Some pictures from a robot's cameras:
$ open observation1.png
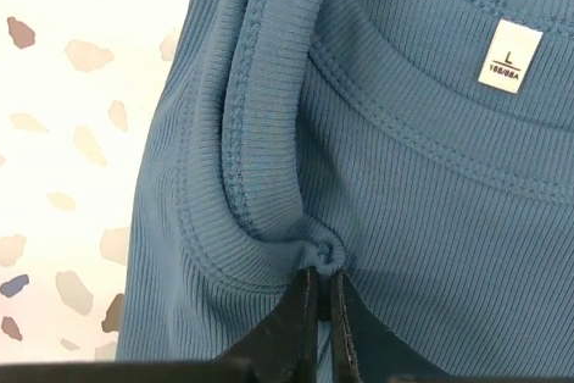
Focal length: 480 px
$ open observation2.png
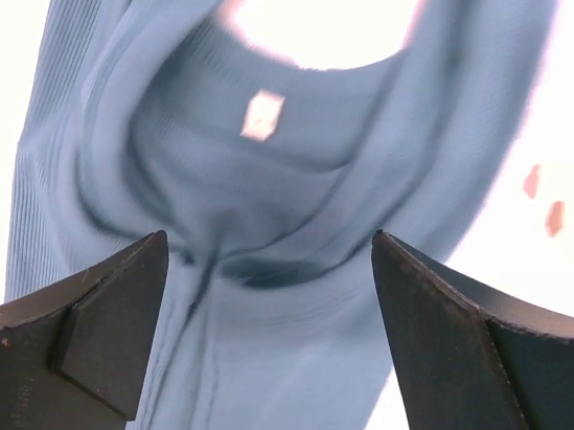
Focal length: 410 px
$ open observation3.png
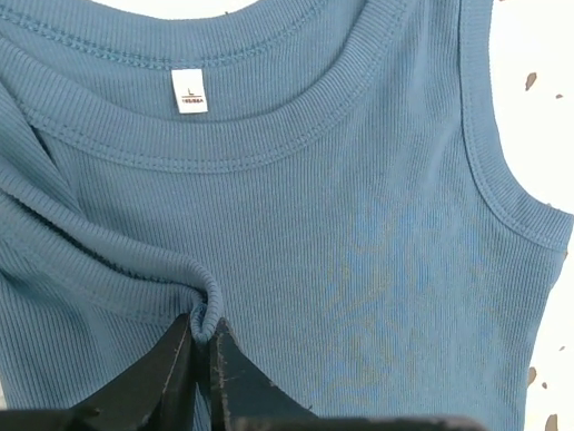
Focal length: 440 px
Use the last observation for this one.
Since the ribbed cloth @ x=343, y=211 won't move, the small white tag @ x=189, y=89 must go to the right in the image to meet it.
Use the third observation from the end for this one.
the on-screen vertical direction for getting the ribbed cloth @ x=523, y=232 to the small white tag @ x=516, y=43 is up
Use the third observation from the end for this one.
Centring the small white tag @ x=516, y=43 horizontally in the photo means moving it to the left.
